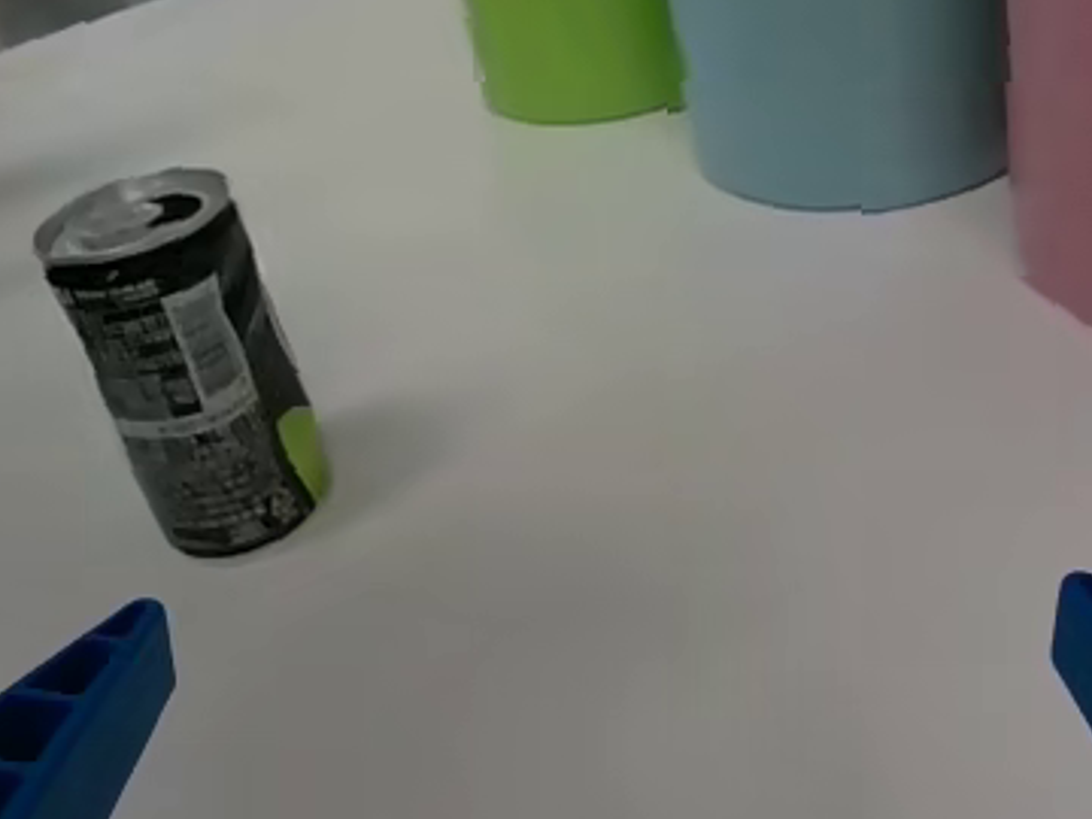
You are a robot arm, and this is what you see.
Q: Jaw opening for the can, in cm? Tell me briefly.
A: Just about 5.1 cm.
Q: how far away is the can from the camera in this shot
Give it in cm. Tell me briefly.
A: Around 31.4 cm.
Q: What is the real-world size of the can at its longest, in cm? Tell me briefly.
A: Around 11.2 cm long.
